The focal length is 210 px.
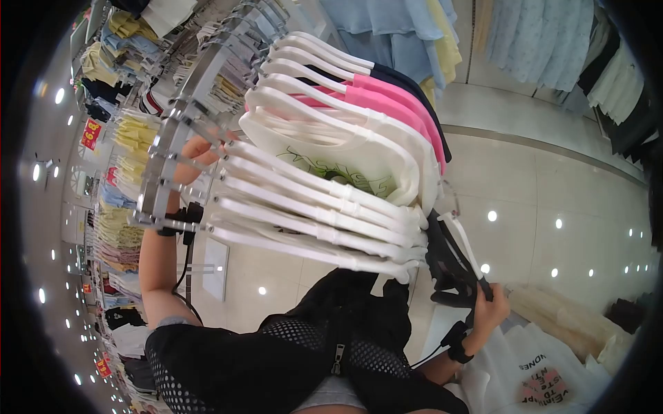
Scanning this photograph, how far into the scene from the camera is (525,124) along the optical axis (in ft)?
4.062

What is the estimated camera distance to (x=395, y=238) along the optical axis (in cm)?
27.2

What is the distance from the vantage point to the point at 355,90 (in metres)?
0.271

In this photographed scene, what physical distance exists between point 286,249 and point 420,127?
26.6cm

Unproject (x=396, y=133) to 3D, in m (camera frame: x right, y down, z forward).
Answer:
(0.072, -0.091, 0.271)

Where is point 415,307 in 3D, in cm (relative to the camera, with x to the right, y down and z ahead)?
(47.4, 71.1, 121.1)

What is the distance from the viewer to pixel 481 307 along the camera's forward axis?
303 millimetres

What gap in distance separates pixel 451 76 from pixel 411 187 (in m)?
0.256

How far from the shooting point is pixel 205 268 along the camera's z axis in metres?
1.941

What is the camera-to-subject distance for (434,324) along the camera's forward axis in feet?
3.526

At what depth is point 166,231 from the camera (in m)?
0.234

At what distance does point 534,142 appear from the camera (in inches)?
51.40

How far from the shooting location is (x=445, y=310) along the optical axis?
1.045m

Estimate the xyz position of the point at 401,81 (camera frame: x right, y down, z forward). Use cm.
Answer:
(9.3, -18.8, 28.9)

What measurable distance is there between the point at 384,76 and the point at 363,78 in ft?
0.122
